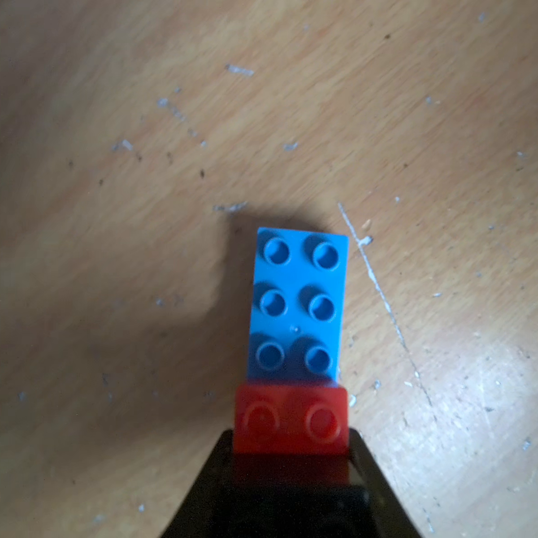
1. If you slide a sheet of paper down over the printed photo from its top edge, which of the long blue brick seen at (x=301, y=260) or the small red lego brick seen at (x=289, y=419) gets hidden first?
the long blue brick
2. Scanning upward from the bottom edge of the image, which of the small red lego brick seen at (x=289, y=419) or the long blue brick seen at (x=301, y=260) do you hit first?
the small red lego brick
